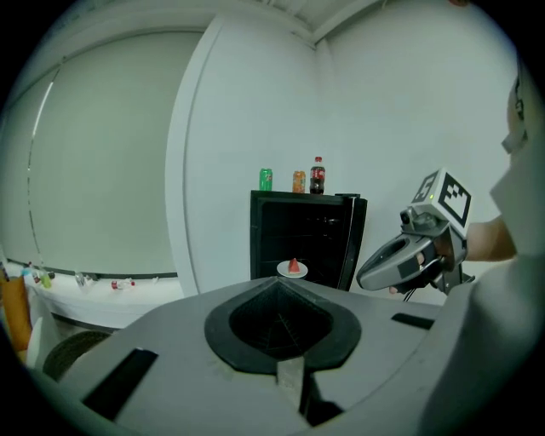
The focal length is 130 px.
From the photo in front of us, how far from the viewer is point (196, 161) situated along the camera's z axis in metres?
0.56

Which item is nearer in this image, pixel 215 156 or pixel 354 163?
pixel 215 156

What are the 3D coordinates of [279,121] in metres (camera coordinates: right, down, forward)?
(0.025, -0.610, 0.710)

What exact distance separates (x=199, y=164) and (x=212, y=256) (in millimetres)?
509

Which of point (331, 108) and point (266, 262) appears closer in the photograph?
point (266, 262)

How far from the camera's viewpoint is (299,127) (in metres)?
0.77

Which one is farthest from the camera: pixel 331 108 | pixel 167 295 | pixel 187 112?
pixel 331 108

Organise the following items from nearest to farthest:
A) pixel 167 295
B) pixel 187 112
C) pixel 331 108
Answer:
pixel 187 112, pixel 167 295, pixel 331 108

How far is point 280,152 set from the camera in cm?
74.6

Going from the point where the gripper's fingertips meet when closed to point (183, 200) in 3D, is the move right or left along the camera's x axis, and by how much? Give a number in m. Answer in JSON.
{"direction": "left", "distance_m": 0.470}

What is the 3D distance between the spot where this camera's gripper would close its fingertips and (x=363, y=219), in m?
0.42

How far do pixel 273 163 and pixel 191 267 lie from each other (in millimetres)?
773

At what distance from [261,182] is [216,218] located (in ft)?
1.01

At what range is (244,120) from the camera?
623 millimetres

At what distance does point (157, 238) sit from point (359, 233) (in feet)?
3.52

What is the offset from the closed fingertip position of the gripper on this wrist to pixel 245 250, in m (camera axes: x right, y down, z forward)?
(-0.192, 0.155, 0.648)

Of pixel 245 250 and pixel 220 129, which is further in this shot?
pixel 245 250

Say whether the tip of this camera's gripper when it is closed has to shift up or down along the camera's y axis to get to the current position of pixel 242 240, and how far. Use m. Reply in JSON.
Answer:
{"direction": "down", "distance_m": 0.087}

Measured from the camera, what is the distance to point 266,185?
23.64 inches

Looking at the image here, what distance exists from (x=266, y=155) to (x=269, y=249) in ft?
1.77

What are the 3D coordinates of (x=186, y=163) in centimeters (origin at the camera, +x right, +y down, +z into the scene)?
(-44.8, -26.7, 54.7)

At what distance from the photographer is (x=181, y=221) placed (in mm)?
567

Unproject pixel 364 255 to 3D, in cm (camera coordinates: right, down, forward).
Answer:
(55.7, 24.3, 70.3)

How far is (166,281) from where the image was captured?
2.339 ft

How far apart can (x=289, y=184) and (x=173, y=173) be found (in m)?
0.65

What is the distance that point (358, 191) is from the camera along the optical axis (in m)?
0.73

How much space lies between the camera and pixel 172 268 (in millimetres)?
702
